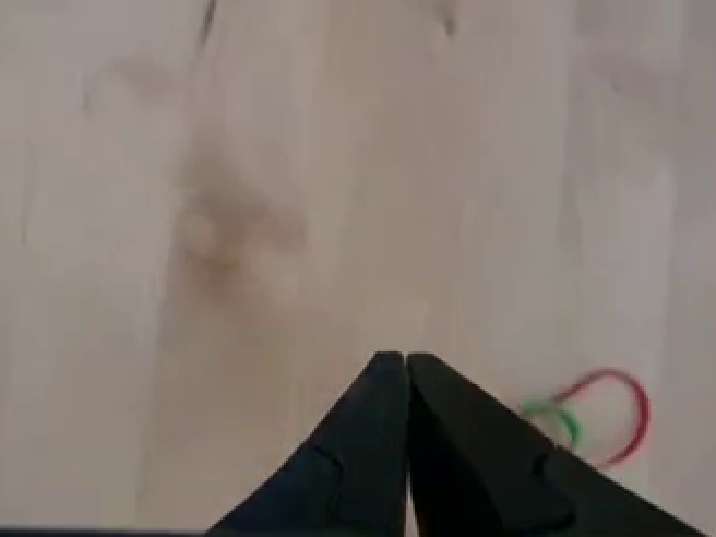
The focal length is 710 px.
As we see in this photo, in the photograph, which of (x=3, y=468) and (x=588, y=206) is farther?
(x=588, y=206)

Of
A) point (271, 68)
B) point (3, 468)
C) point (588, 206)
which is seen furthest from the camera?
point (588, 206)

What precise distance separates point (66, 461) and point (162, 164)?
104 mm

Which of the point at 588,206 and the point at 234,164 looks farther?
the point at 588,206

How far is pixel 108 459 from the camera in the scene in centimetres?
23.1

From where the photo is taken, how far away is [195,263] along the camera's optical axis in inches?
9.50

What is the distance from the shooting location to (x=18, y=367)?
22.6 centimetres

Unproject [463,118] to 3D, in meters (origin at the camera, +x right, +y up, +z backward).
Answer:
(0.039, 0.056, -0.267)

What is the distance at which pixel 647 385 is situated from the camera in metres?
0.278

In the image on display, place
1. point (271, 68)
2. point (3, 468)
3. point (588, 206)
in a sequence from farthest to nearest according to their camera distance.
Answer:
1. point (588, 206)
2. point (271, 68)
3. point (3, 468)

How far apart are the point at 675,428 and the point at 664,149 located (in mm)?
109

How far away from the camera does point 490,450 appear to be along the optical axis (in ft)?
0.240

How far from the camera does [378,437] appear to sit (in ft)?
0.249

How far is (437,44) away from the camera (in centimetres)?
26.6

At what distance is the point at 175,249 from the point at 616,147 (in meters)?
0.173

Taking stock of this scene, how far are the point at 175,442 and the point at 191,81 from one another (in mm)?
124

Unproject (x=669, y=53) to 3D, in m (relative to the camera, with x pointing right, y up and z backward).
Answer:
(0.124, 0.086, -0.289)

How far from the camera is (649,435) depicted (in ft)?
0.909

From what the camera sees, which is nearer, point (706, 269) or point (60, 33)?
point (60, 33)

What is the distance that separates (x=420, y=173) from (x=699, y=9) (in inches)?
5.51

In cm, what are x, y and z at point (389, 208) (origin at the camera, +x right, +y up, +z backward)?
(1.1, 2.2, -25.8)

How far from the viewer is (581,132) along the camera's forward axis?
278 millimetres

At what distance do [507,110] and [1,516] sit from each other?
0.746 ft
